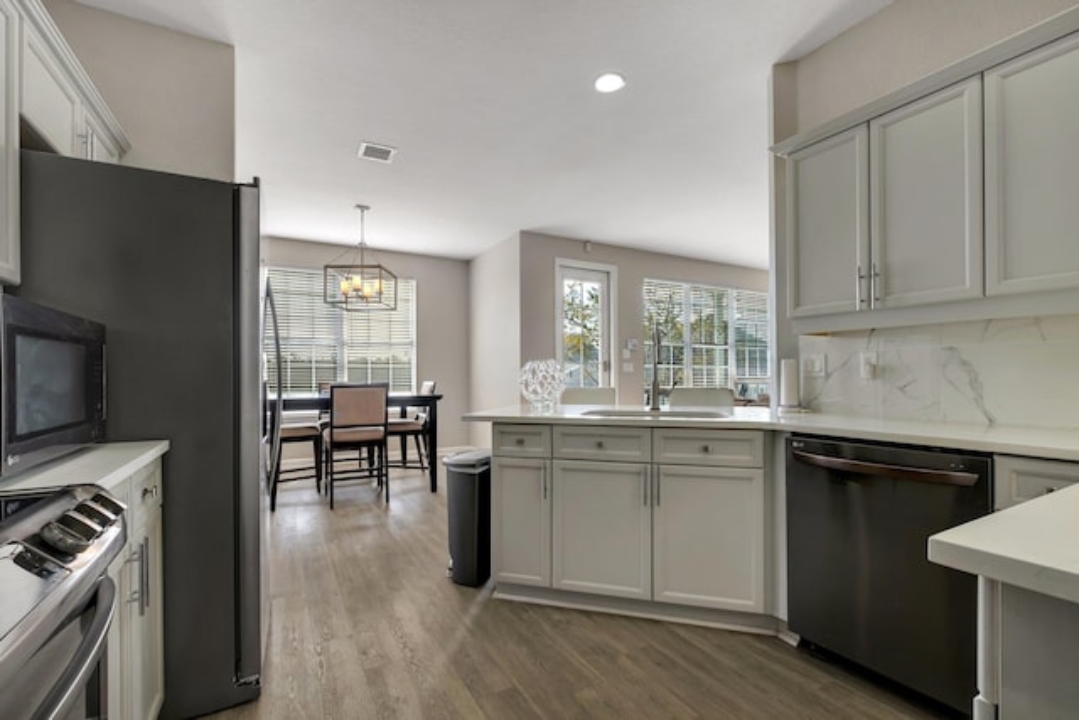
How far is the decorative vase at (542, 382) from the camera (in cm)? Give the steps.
Edges: (542, 359), (542, 413)
True span ≈ 32.1 cm
Span in pixels = 413 − 359 = 54 px
Focal length ≈ 520 px
Distance from the camera = focal length × true span / span in pixels = 520 × 32.1 / 54 = 309.1 cm
